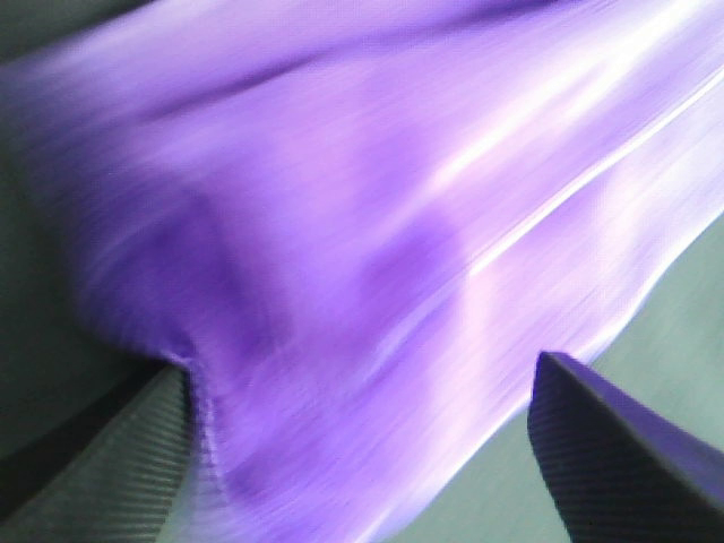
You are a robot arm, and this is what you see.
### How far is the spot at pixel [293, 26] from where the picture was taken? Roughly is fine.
approx. 4 inches

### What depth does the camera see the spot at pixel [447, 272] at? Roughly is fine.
approx. 6 inches

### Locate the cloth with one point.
[373, 248]

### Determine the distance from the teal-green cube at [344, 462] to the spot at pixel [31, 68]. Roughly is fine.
No teal-green cube in view, so I can't say.

